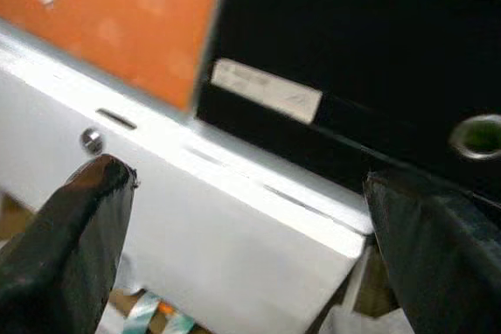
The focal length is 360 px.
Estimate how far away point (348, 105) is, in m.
0.189
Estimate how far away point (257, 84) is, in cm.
20.8
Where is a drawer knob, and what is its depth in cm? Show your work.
Pixel: (476, 136)
Opposite edges: (475, 116), (475, 159)
Span in pixels = 159 - 116 = 43 px
True span ~ 2.1 cm
Depth = focal length * true span / span in pixels = 360 * 2.1 / 43 = 17.6 cm
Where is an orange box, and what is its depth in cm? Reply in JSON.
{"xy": [130, 13], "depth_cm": 22.9}
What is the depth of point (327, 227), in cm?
22.4
